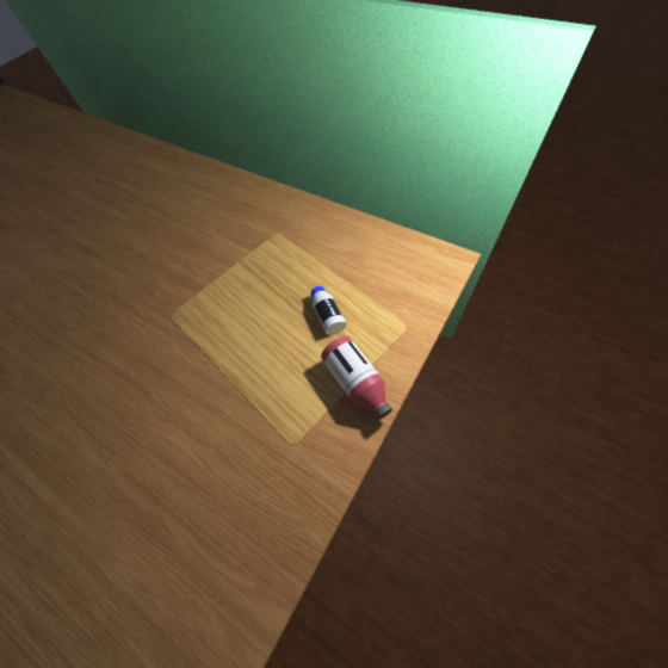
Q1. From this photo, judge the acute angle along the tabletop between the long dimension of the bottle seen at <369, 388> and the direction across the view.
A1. 57°

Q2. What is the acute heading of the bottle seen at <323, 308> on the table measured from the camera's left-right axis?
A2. 67°

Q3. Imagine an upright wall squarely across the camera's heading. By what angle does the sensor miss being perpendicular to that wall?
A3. 29°

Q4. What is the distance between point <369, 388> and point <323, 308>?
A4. 19.1 cm

